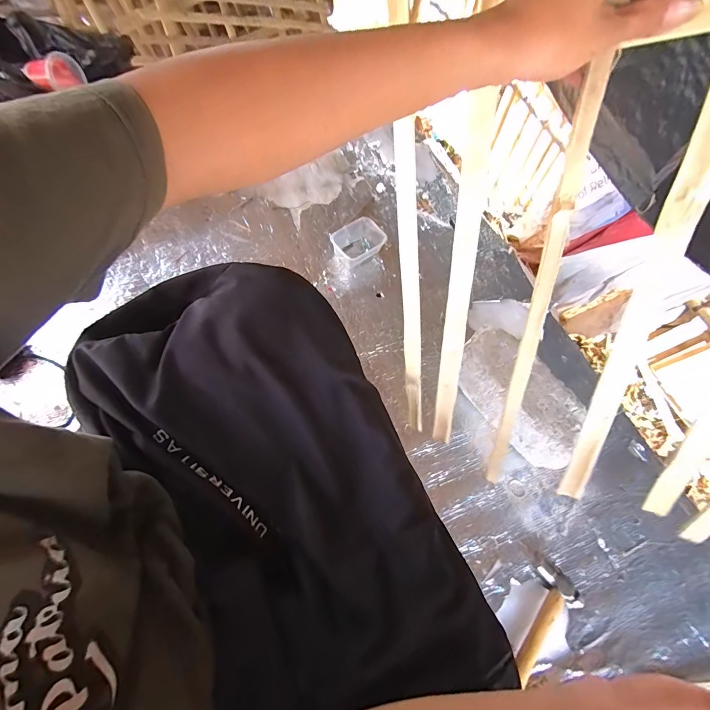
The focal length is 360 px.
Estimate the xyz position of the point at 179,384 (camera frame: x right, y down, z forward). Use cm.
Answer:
(-20.4, 3.4, 42.1)

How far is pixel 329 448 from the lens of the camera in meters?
0.440

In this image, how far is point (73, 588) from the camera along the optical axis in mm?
242

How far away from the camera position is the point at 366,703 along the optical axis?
0.313 m

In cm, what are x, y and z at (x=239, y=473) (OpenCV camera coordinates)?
(-13.7, 14.1, 43.0)

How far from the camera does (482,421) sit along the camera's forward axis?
25.94 inches

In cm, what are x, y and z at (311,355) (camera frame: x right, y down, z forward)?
(-5.5, 0.1, 45.5)

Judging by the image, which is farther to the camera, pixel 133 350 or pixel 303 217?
pixel 303 217

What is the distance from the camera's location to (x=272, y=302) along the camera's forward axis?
0.456m

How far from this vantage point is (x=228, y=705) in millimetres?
320

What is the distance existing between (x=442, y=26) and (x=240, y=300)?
0.331 meters

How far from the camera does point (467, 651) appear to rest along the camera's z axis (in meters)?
0.345

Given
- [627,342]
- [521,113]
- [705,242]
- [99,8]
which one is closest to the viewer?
[705,242]

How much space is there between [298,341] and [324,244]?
1.357 feet

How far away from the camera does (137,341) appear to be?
1.455 ft

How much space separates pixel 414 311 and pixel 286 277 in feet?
0.593

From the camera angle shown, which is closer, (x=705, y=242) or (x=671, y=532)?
(x=671, y=532)

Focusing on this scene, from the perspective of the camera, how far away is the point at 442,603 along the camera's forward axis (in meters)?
0.372

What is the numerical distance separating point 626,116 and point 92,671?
1.314 meters

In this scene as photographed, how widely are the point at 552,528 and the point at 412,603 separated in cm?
35.1

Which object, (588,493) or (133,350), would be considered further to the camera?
(588,493)

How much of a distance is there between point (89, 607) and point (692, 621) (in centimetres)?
78.1

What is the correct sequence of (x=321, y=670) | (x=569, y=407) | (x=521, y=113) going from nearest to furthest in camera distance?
(x=321, y=670)
(x=569, y=407)
(x=521, y=113)
